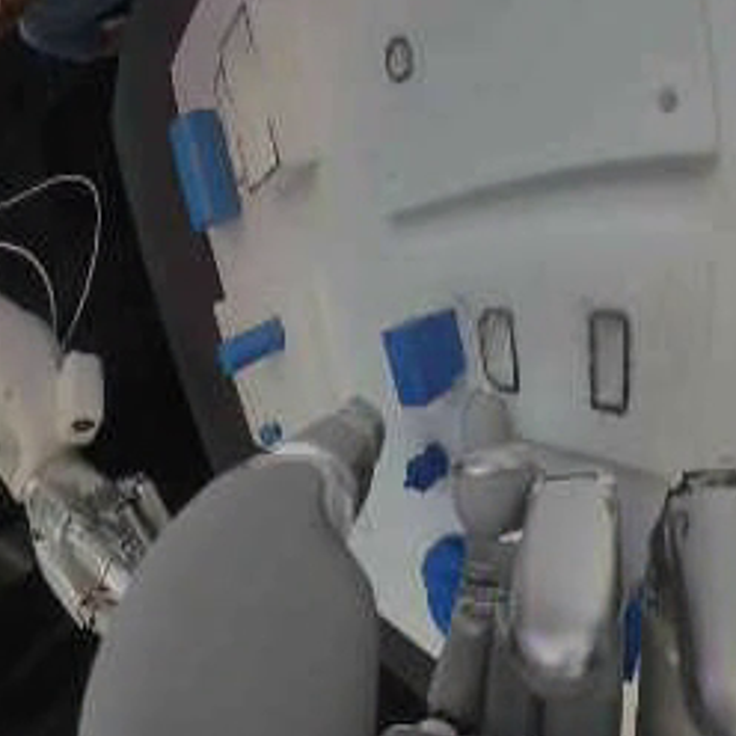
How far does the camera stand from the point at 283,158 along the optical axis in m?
0.18

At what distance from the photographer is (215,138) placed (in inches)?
9.68

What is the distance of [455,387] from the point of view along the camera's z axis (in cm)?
15.0

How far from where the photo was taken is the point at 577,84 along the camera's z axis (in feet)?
0.28

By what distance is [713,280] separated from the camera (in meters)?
0.07

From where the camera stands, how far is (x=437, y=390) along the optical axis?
0.13 meters

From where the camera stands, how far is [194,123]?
23.8 cm

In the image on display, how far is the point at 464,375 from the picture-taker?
0.14 meters

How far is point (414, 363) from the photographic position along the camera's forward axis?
127mm
